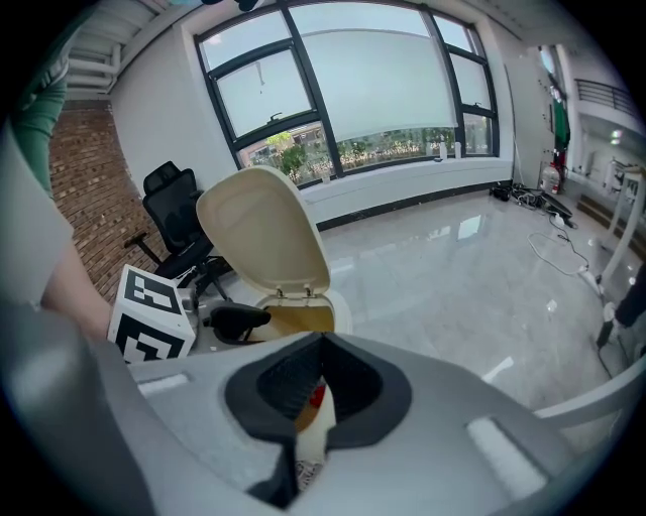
Operator: In this picture, how far from the camera is pixel (363, 174) in mm?
Robot: 1246 millimeters
Operator: Please give distance of pixel (389, 129) from pixel (363, 174). Report lengths in mm.
Robot: 603 millimeters
Operator: Find the depth of pixel (328, 183). Report lengths in mm.
Robot: 1296 millimeters
Operator: Roughly how far is pixel (223, 143) from pixel (328, 183) in the actual scene in mm?
Robot: 1023 millimeters
Operator: Quick one: depth of pixel (324, 138) in mm?
Robot: 1200 millimeters
Operator: depth of pixel (273, 147)
Report lengths in mm.
Robot: 1199 millimeters
Operator: Please tell me the depth of pixel (223, 143) as seen from the camera. Report lengths in mm.
Robot: 999 millimeters
Operator: Checking: how far is pixel (310, 189) from my camera right now in mm?
Robot: 1284 millimeters
